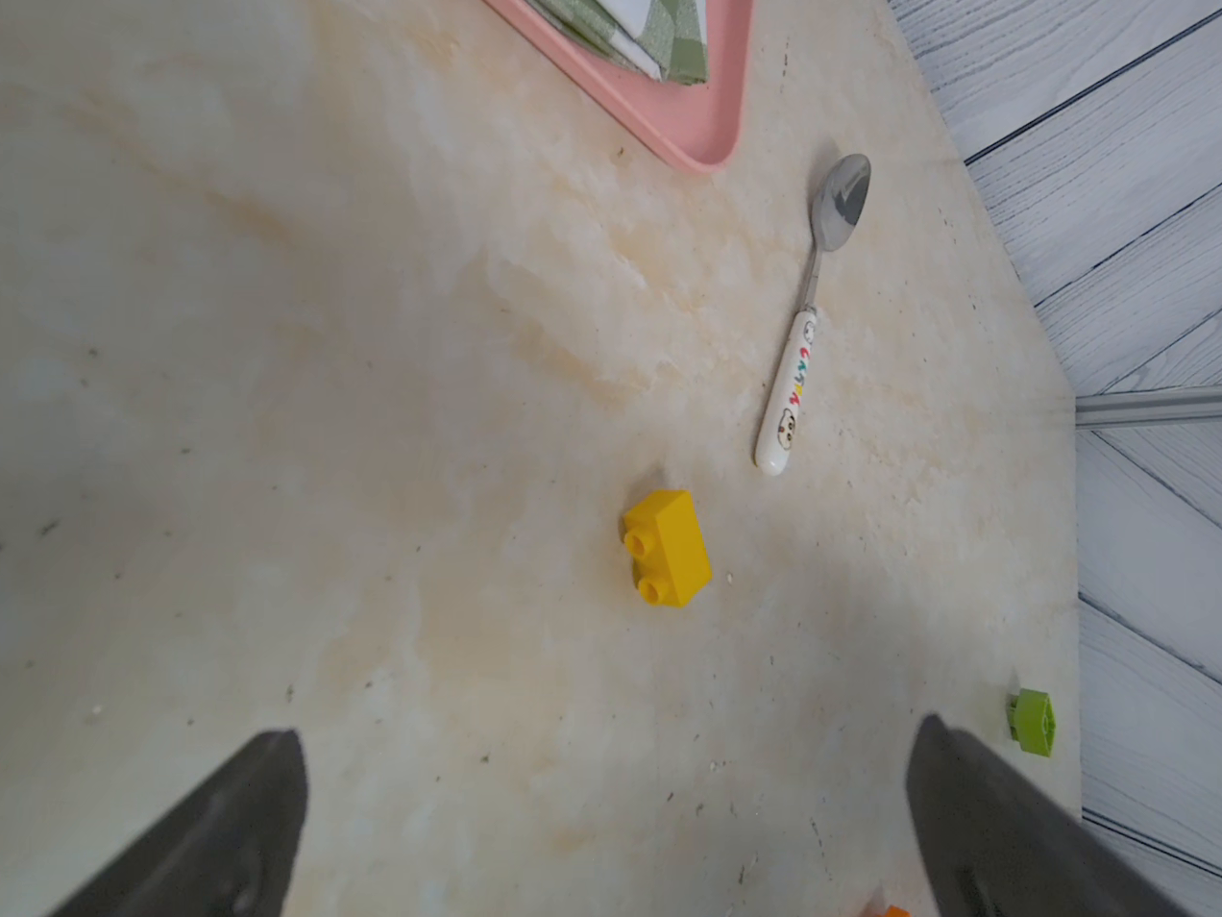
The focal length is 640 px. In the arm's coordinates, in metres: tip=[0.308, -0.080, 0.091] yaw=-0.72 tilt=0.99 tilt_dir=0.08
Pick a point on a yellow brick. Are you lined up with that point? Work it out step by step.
Yellow brick: pixel (670, 549)
Where the gripper would land, going straight down: (344, 662)
Error right in the image: about 0.101 m
Error up in the image: about 0.020 m
Image right, in the arm's axes = (cos(yaw), sin(yaw)) = (cos(-0.72), sin(-0.72)) = (0.752, -0.659)
Image up, in the arm's axes = (-sin(yaw), cos(yaw)) = (0.659, 0.752)
Move = error right * image right + error up * image up = 0.101 * (0.752, -0.659) + 0.020 * (0.659, 0.752) = (0.089, -0.052) m
New position = tip + move = (0.308, -0.080) + (0.089, -0.052) = (0.397, -0.132) m
Length of the move = sqrt(0.089^2 + (-0.052)^2) = 0.103 m
Lined up (within 0.02 m)? 0.103 >= 0.02, so no
